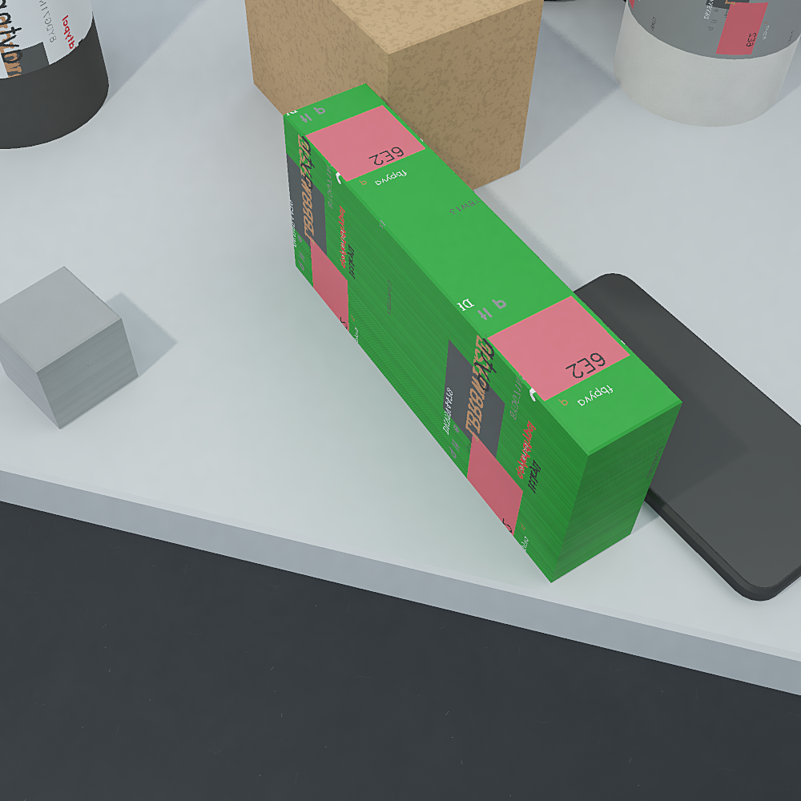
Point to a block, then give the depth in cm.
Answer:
(64, 346), 39.3 cm

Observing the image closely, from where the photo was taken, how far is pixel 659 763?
1.00 metres

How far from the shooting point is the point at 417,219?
0.37 m

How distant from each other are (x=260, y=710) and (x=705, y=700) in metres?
0.43

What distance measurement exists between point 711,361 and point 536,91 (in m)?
0.19

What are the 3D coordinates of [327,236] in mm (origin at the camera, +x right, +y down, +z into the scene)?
(-29, -65, 421)

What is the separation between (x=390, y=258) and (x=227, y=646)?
0.77 m

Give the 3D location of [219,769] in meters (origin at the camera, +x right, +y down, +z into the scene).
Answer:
(-0.170, 0.345, 0.990)

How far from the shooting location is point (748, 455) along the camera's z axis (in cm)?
40.6

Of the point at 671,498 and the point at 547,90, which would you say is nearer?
the point at 671,498

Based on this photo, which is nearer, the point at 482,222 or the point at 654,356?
the point at 482,222

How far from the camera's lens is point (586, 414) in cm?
32.2

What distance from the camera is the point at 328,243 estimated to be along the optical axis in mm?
423

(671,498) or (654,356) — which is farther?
(654,356)

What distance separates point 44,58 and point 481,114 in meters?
0.20

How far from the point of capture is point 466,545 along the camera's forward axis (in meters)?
0.39

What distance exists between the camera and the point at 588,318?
1.133 feet

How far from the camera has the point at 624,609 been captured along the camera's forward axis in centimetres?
37.5
